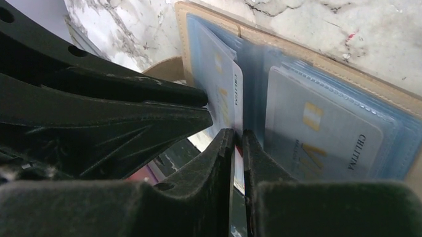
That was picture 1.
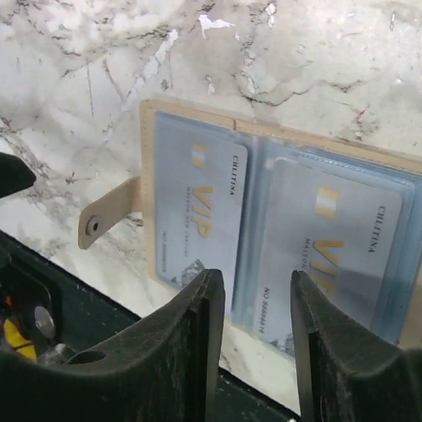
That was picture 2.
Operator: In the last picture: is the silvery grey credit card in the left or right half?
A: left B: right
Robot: B
